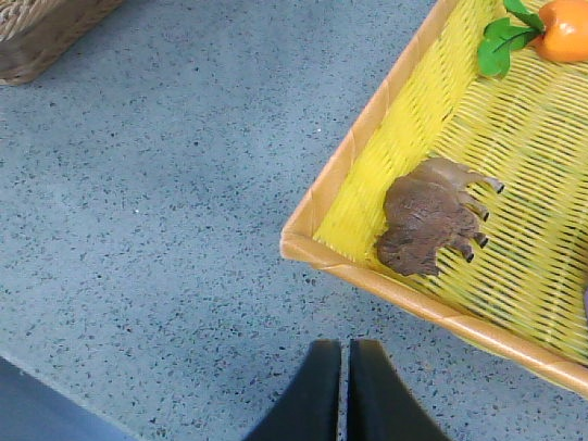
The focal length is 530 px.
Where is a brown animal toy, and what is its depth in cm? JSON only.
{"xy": [430, 211], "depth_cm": 29.2}
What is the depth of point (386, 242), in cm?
29.0
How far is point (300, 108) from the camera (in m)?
0.380
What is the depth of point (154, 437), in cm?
27.2
